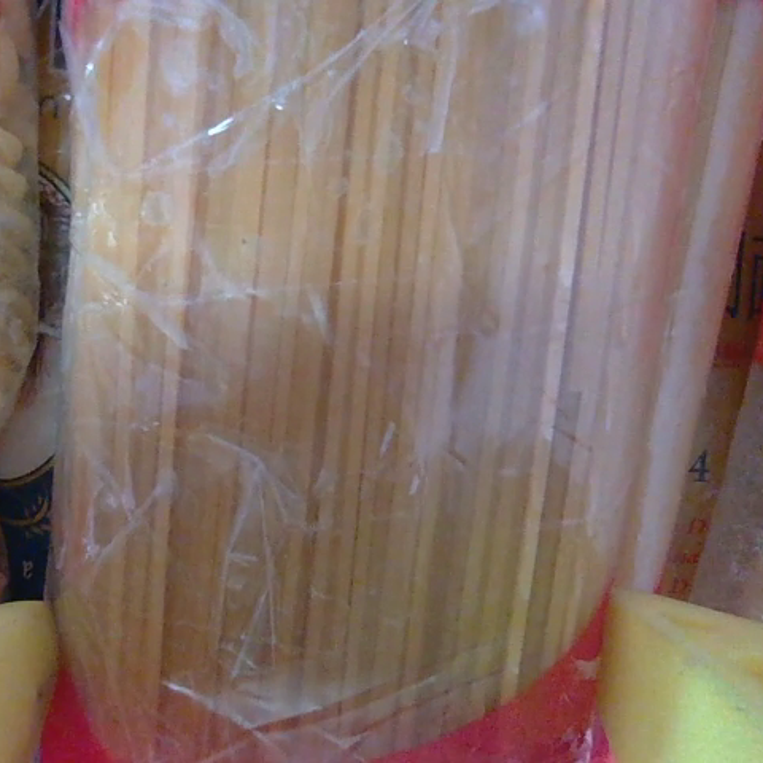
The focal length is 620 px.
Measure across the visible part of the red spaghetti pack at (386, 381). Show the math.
Physical span ≈ 9.1 cm
Edge pixels: (65, 381), (704, 381)
Span in pixels = 704 - 65 = 639 px
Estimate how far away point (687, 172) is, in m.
0.081
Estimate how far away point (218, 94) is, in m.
0.076
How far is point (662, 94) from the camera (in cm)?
7.7
